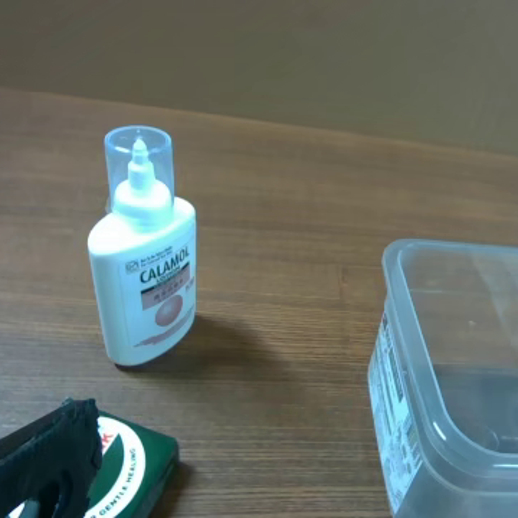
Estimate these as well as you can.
### how far the white Calamol bottle from gripper fingers
(A) 24.4 centimetres
(B) 16.7 centimetres
B

### Left/right offset of the container at column 485, row 301 with respect to the end effector?
(A) right: 9.5 centimetres
(B) left: 9.5 centimetres
A

### how far in front of the tool tip is the container at column 485, row 301, along the approach
(A) 17.0 centimetres
(B) 7.7 centimetres
A

